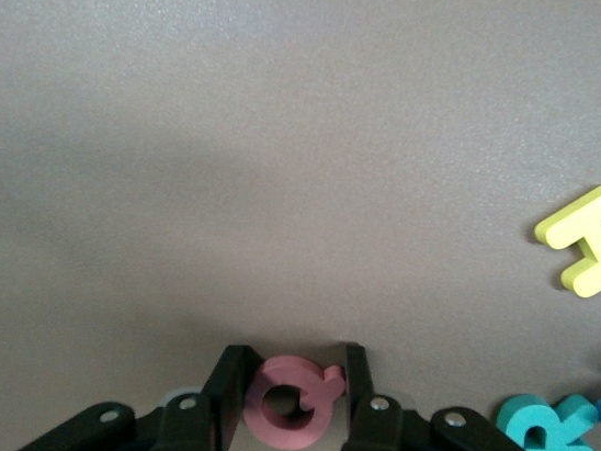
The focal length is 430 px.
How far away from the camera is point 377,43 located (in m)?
0.140

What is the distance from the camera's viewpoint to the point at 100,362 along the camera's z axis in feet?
0.522

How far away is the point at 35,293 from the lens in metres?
0.156

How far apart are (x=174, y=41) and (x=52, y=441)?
12.0 cm

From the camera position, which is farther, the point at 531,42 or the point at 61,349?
the point at 61,349

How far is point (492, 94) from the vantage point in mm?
141

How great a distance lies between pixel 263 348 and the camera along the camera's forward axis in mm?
156

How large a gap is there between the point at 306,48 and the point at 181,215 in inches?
2.80

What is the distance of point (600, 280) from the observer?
140 millimetres

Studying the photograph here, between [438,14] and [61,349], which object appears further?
[61,349]

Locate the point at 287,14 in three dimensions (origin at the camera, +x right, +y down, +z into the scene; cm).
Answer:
(-0.4, -7.0, 14.0)

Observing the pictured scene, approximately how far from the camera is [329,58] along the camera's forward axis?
5.56 inches

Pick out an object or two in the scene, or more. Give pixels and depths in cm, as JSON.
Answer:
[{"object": "pink letter", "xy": [288, 401], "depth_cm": 15.8}]

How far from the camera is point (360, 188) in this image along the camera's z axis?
0.147m

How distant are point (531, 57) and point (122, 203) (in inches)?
5.86

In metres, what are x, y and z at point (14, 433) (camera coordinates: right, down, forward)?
(-0.107, 0.078, 0.164)

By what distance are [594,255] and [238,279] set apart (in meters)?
0.123
